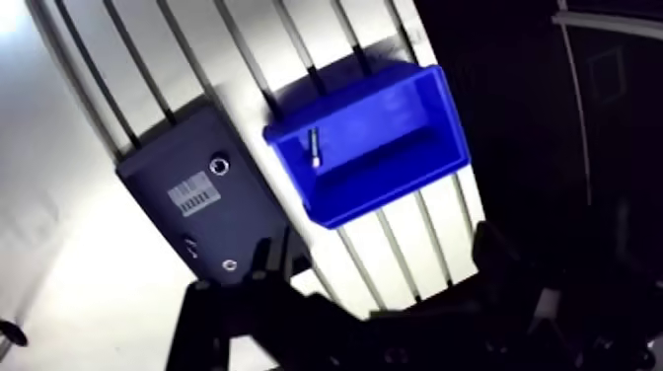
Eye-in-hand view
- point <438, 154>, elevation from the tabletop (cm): 4.9
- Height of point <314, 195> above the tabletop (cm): 2.2
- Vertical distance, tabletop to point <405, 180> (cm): 6.1
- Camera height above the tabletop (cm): 37.7
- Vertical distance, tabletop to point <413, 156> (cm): 3.2
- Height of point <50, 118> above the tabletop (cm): 0.0
